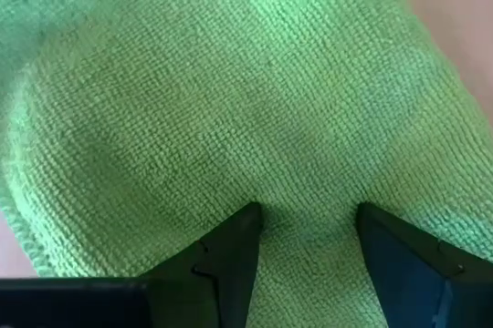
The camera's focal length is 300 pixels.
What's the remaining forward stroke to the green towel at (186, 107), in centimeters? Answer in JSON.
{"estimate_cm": 1.0}

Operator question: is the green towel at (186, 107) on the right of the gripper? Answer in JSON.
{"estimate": false}

